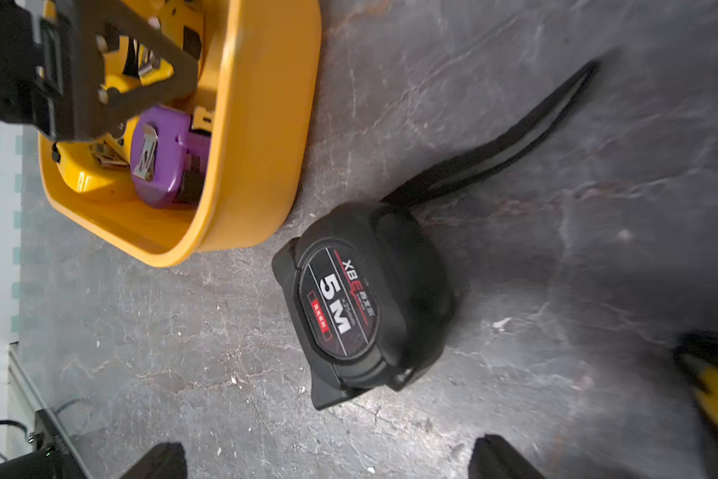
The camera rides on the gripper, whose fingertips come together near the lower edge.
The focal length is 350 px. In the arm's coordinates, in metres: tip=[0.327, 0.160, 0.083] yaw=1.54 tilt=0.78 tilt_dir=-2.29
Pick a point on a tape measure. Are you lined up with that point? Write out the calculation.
Tape measure: at (360, 274)
Where the gripper would land if lowered straight down: (433, 393)
Error right in the picture ≈ -0.010 m
Error up in the picture ≈ 0.049 m
Picture right, in the arm's axes = (cos(yaw), sin(yaw)) = (cos(1.54), sin(1.54)) = (0.031, 1.000)
Picture up, in the arm's axes = (-sin(yaw), cos(yaw)) = (-1.000, 0.031)
Move = error right · picture right + error up · picture up = -0.010 · (0.031, 1.000) + 0.049 · (-1.000, 0.031) = (-0.049, -0.008) m
Target = tip + move = (0.327, 0.160) + (-0.049, -0.008) = (0.278, 0.152) m
Distance to move = √((-0.049)² + (-0.008)²) = 0.050 m
Lined up (within 0.02 m)? 0.050 ≥ 0.02, so no
